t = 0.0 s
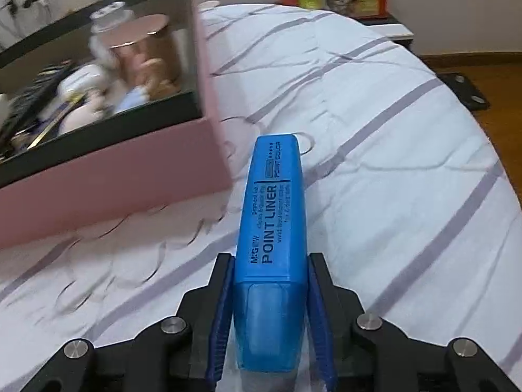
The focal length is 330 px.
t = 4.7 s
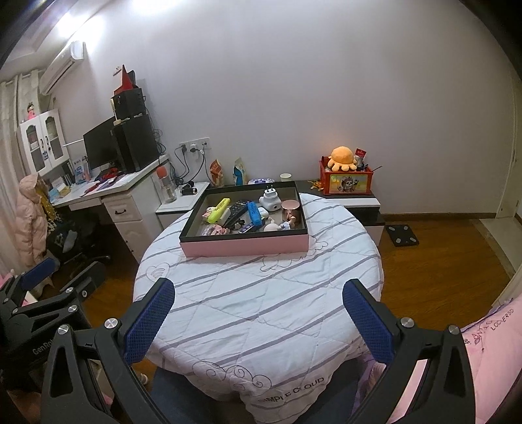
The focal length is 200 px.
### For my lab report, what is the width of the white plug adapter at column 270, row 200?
The estimated width of the white plug adapter at column 270, row 200 is 55 millimeters.

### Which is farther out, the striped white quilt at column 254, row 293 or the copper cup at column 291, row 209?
Between the striped white quilt at column 254, row 293 and the copper cup at column 291, row 209, the one lying at greater depth is the copper cup.

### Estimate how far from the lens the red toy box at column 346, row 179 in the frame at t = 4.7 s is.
Looking through the camera, the red toy box at column 346, row 179 in the frame at t = 4.7 s is about 1147 millimeters away.

